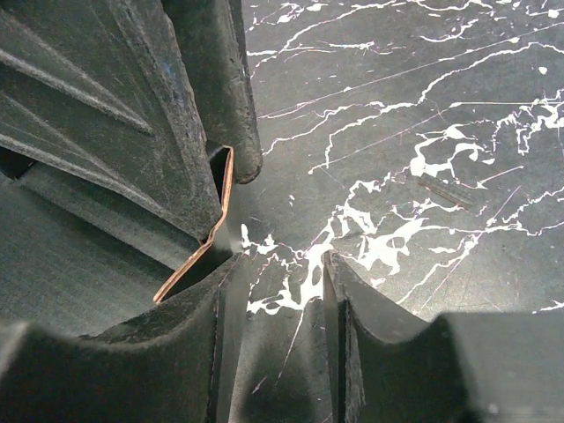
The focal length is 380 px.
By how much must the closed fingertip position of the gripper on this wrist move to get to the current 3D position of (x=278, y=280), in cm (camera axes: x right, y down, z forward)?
(-0.2, 1.4, 3.6)

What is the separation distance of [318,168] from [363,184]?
2.6 cm

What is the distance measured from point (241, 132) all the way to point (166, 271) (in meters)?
0.092

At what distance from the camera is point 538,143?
20.2 cm

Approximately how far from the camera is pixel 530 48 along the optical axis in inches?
8.93

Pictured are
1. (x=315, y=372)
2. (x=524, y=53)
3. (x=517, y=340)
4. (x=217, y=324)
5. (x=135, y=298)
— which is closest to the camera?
(x=517, y=340)

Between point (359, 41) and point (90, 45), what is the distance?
0.621ft

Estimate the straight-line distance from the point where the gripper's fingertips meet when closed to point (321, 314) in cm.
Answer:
4.4

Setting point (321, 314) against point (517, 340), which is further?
point (321, 314)

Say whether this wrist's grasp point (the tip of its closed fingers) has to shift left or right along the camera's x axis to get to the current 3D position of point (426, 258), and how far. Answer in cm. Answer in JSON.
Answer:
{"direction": "right", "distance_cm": 7.0}

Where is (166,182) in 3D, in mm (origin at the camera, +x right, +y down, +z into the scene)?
(-32, -8, 107)

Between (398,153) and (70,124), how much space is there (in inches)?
6.22

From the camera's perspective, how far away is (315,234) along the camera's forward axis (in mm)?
192

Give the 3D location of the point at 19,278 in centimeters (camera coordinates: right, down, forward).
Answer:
(-13.1, 3.3, 19.7)

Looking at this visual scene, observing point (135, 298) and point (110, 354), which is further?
point (135, 298)

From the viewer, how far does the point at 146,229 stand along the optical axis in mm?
196

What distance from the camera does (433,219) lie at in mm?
190

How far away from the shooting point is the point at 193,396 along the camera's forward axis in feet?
0.256

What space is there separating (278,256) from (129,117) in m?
0.110

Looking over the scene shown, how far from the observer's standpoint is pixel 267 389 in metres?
0.167

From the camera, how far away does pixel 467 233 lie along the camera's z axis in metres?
0.186

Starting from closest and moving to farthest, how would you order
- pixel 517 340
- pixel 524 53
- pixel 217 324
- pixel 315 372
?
pixel 517 340
pixel 217 324
pixel 315 372
pixel 524 53

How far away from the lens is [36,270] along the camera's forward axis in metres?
0.198

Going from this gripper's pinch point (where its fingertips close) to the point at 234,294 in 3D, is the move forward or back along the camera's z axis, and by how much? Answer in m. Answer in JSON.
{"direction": "back", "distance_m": 0.024}

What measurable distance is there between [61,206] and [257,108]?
11.9 centimetres

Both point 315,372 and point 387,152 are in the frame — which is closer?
point 315,372

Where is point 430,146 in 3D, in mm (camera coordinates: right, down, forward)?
(82, -36, 206)
